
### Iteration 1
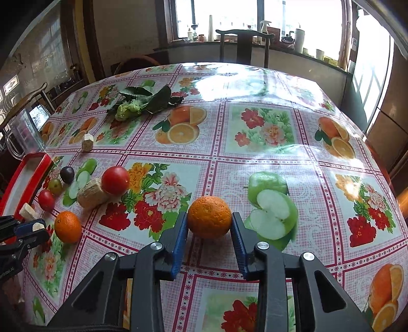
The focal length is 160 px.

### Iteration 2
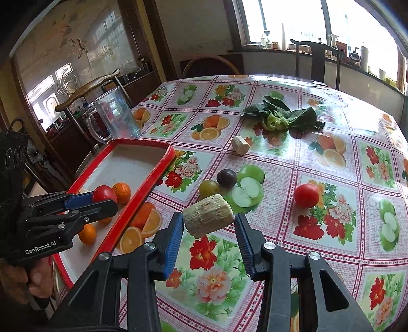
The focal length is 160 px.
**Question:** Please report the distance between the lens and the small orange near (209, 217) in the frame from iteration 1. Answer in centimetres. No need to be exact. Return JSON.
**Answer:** {"value_cm": 10}

